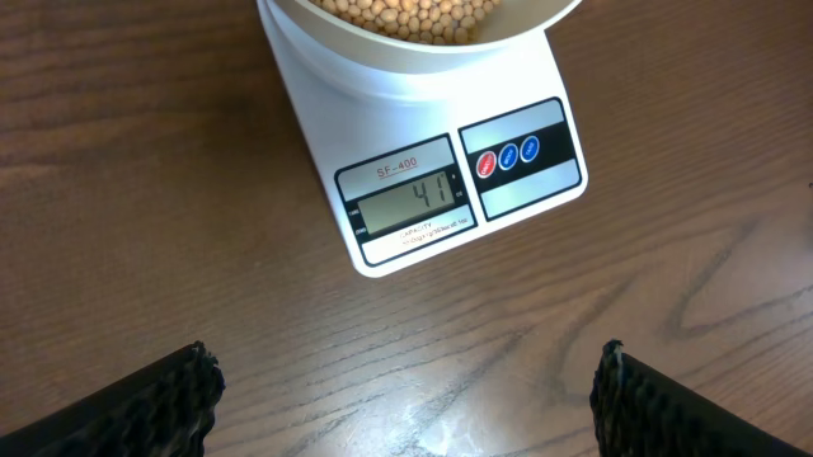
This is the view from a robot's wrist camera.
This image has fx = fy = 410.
In end-effector terms, how much left/right and up/down until the tool tip points at the white scale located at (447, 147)? Write numbers in words.

two centimetres right, then one centimetre up

For this image, determine the depth of the white scale. Write numbers in words.

twenty-three centimetres

Tell the distance of the fingers tips to the display. Write numbers in words.

fourteen centimetres

